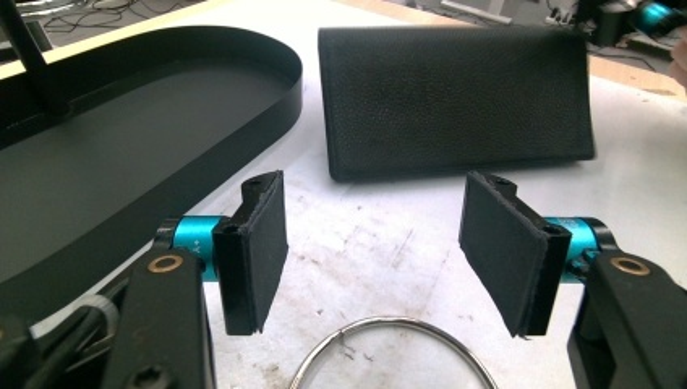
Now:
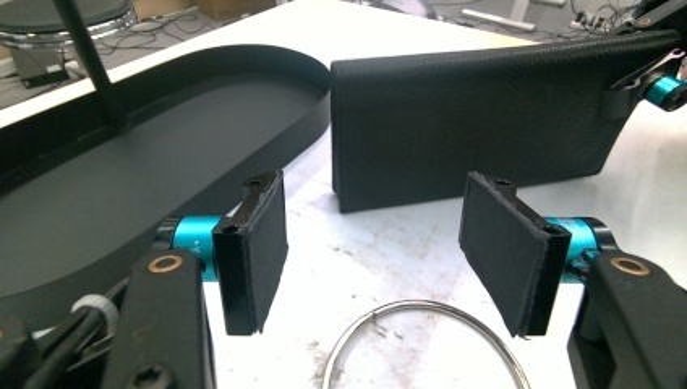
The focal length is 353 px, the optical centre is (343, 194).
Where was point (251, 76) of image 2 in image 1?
[215, 62]
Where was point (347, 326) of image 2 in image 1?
[311, 348]
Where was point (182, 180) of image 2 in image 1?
[130, 178]
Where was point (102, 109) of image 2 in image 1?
[37, 93]
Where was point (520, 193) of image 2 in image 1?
hidden
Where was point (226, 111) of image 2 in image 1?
[185, 99]
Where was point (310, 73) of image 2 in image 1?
[279, 60]
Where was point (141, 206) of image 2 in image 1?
[80, 208]
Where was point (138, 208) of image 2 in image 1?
[76, 209]
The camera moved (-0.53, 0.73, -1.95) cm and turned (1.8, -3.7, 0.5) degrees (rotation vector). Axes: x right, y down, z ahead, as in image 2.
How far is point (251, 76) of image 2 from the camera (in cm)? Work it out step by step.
Match in image 1: (215, 62)
Lens distortion: small
Without the rotation = (215, 62) rotated by (-1.8, 3.7, -0.5) degrees = (240, 78)
Disparity in x = 240 - 251 = -11 px
Pixels from centre = 240 - 343 = -103 px
Depth = (focal length * move right - pixels from centre * move ahead) / disparity = (353 * (-0.53) - (-103) * (-1.95)) / (-11) = (-187.09 - 200.85) / (-11) = -387.94 / (-11) = 35.3 cm
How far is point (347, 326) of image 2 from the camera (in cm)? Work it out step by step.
Match in image 1: (311, 348)
Lens distortion: small
Without the rotation = (311, 348) rotated by (-1.8, 3.7, -0.5) degrees = (335, 361)
Disparity in y = 361 - 326 = 35 px
Pixels from centre = 361 - 194 = 167 px
Depth = (focal length * move down - pixels from centre * move ahead) / disparity = (353 * 0.73 - 167 * (-1.95)) / 35 = (257.69 - (-325.65)) / 35 = 583.34 / 35 = 16.7 cm
